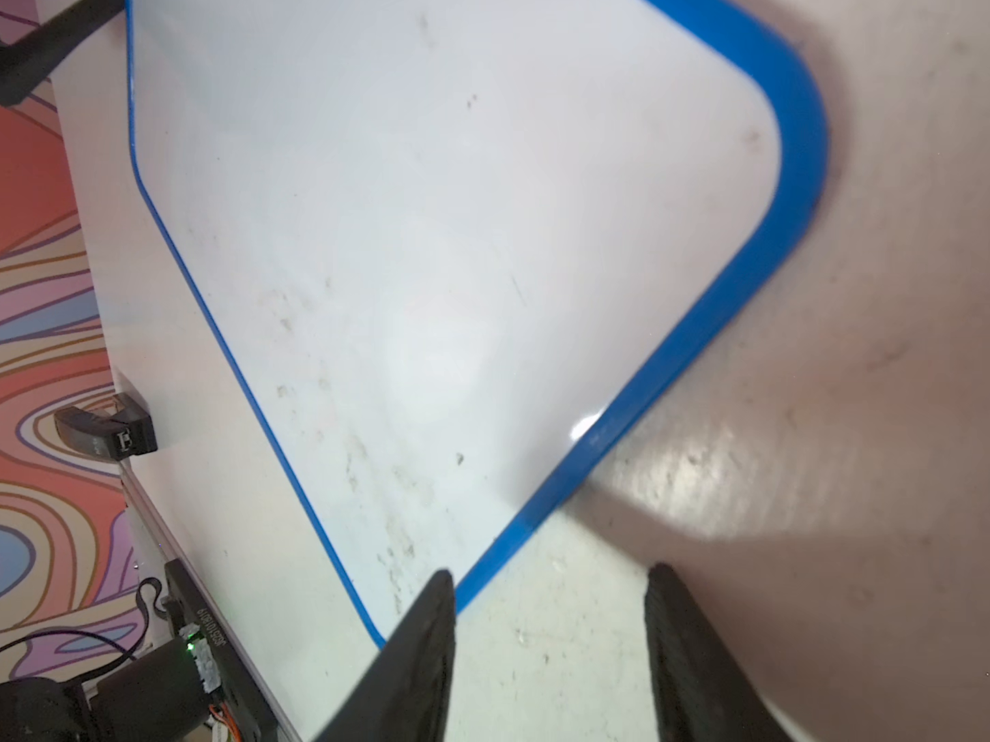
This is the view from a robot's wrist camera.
Based on this wrist cam shot, is the whiteboard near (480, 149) left of where the TCP is now?
Yes.

What's the along-axis gap between the gripper tips and the whiteboard? (in inches)
1.8 inches.

